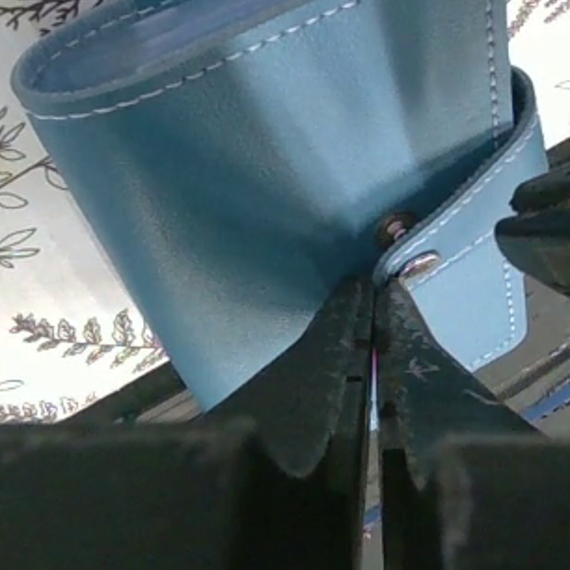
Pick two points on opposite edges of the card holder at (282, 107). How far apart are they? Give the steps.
Physical size ≈ 7.8 cm
Opposite edges: (111, 256), (529, 84)
Apparent size = √((529 - 111)² + (256 - 84)²) = 452 px
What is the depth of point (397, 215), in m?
0.141
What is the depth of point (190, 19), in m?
0.114
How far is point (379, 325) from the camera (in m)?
0.118
